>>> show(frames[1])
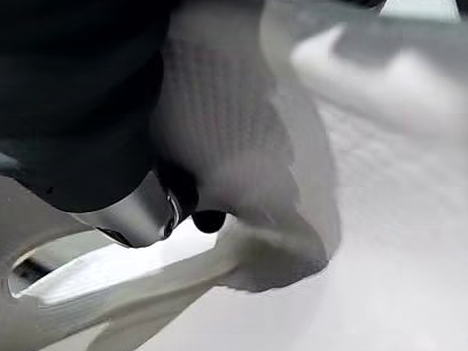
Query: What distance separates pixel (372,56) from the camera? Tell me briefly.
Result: Its depth is about 0.052 metres.
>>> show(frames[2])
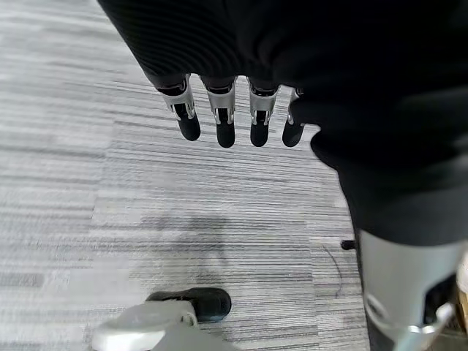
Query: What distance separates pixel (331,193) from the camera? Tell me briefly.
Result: 0.662 metres or so.
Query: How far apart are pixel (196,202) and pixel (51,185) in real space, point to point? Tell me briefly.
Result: I'd say 0.335 metres.
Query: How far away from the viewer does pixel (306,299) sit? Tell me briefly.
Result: Around 0.562 metres.
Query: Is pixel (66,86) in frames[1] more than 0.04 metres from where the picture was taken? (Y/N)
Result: Y
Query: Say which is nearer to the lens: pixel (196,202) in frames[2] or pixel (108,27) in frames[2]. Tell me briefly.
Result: Pixel (196,202) in frames[2], by the look of it.
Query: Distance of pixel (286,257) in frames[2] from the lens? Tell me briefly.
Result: Somewhere near 0.582 metres.
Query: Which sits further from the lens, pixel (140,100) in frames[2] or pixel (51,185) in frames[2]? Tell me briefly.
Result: I'd go with pixel (140,100) in frames[2].
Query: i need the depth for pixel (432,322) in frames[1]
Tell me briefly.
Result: It's 0.076 metres away.
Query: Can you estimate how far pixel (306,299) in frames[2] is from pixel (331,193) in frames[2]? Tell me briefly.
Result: They're about 0.296 metres apart.
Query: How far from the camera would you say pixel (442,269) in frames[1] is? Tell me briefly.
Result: Pixel (442,269) in frames[1] sits about 0.071 metres away.
